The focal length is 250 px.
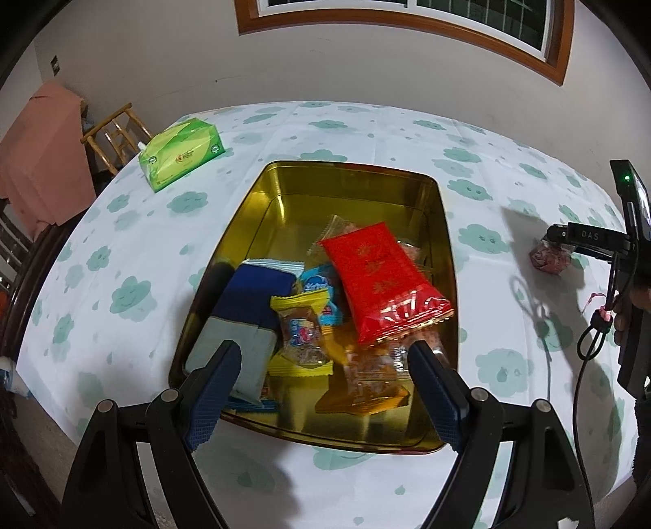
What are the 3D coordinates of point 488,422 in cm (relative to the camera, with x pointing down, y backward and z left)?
(4.3, -5.3, -4.9)

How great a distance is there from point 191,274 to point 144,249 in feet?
0.328

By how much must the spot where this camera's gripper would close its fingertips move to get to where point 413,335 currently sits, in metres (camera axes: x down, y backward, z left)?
(0.001, -0.010, -0.054)

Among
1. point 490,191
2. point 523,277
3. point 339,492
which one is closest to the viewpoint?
point 339,492

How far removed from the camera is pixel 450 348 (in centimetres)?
13.8

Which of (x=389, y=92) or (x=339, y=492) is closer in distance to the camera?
(x=339, y=492)

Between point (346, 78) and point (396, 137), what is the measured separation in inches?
32.62

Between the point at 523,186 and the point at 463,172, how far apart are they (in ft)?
0.405

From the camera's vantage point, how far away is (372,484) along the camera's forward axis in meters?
0.130

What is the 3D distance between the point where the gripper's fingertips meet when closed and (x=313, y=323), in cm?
2.7

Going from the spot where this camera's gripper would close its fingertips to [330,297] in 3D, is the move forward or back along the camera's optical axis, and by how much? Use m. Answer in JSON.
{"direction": "forward", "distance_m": 0.047}

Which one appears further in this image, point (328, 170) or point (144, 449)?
point (328, 170)

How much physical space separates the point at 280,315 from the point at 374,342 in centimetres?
6.4

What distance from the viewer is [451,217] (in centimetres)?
25.8

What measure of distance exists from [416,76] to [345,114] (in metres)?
0.759

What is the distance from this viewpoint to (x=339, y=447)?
111mm

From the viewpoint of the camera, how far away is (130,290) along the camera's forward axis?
22.3 centimetres

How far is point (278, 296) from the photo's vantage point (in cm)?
18.0

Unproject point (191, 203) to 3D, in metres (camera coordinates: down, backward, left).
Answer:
(-0.097, -0.291, 0.177)

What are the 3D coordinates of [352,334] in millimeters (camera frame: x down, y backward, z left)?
(38, -161, -18)

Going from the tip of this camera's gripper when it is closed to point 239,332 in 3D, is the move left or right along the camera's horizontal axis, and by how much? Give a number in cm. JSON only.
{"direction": "left", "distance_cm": 5.7}

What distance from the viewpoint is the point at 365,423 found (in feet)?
0.508

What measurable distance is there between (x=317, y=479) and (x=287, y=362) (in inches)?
3.63

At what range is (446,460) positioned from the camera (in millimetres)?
133

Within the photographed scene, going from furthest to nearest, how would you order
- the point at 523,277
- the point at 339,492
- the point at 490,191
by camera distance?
the point at 490,191
the point at 523,277
the point at 339,492

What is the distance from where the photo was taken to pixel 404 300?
0.143 meters
